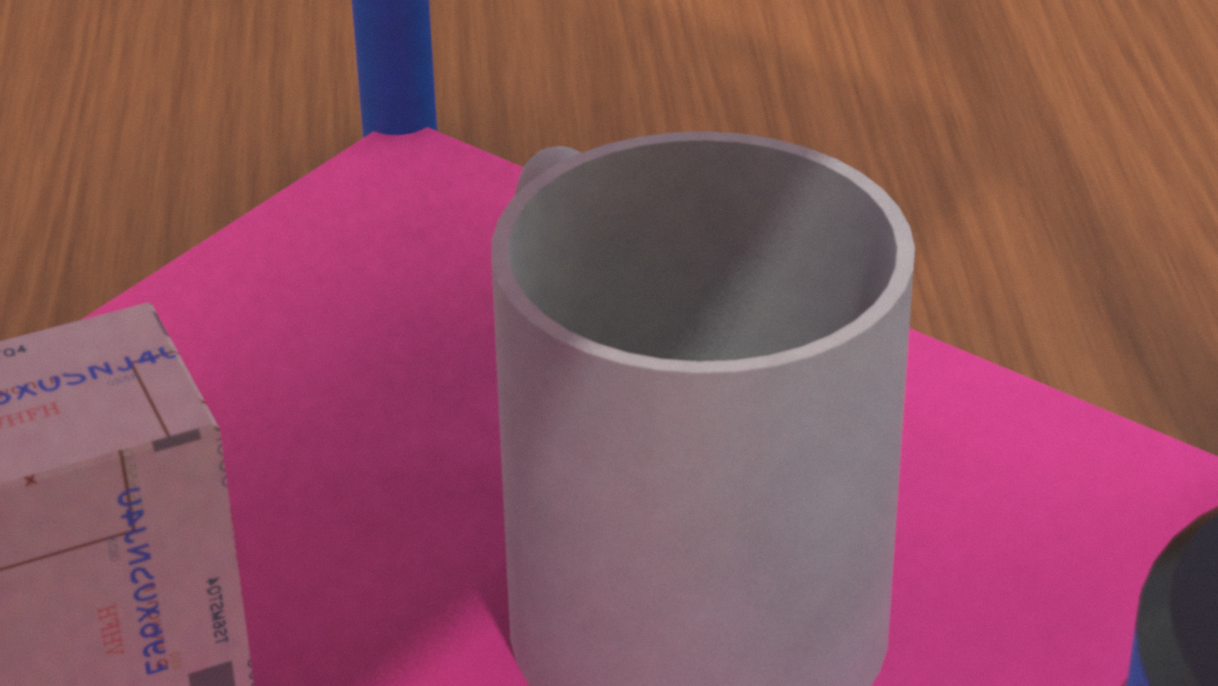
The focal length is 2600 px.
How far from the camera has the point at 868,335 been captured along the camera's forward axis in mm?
431

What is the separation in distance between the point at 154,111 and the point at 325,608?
8.32 inches

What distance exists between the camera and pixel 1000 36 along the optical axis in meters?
0.700

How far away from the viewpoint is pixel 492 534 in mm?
525

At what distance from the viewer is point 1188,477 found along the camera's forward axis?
1.757 ft

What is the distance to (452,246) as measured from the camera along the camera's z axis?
1.990 feet

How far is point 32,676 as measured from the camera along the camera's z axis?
42.2cm

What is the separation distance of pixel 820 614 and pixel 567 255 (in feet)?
0.265

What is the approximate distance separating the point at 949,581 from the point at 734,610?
75 millimetres

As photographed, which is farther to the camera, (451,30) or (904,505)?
(451,30)

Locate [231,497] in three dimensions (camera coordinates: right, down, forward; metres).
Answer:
(-0.078, 0.032, 0.535)

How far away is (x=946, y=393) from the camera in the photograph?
0.559 m

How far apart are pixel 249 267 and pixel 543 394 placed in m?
0.179

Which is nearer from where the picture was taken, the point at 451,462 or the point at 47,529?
the point at 47,529

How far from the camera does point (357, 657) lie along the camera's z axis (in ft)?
1.628

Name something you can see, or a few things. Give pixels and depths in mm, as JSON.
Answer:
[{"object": "mug", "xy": [700, 460], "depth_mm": 431}]

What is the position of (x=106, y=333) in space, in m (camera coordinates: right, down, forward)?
(-0.083, -0.002, 0.430)

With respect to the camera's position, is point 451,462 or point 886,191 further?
point 886,191
